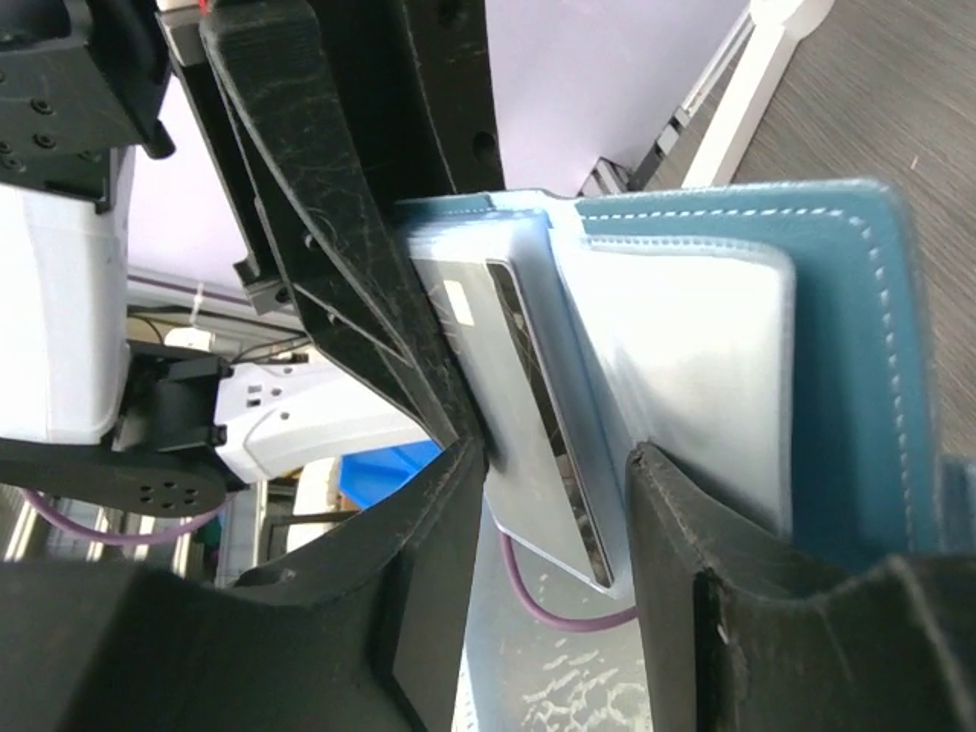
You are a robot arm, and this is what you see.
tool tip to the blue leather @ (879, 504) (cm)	7.2
